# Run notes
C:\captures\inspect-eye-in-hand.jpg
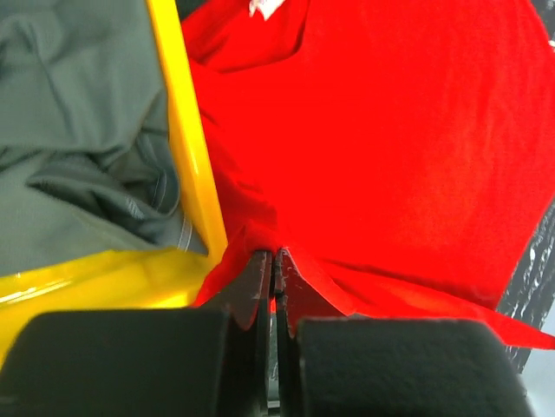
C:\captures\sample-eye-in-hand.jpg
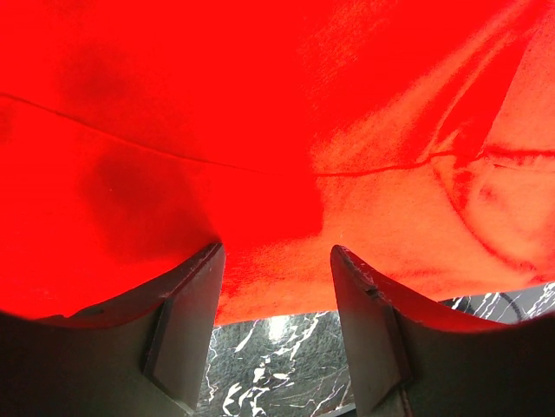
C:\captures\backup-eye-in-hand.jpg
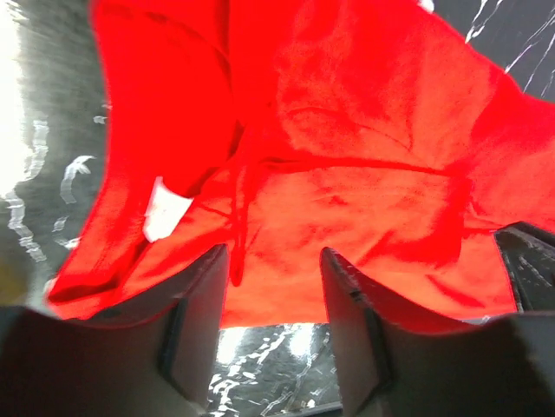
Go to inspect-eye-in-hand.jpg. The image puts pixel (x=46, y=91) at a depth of 0.17 m.
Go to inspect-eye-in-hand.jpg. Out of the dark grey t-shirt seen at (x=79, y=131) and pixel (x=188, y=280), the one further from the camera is pixel (x=188, y=280).
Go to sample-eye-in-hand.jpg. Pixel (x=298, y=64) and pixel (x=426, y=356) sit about 0.10 m from each other.
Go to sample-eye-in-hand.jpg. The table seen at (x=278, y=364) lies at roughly 0.22 m from the camera.
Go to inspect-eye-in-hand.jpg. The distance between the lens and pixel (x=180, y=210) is 0.22 m.
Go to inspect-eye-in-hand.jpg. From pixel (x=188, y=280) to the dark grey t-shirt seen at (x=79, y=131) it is 0.11 m.
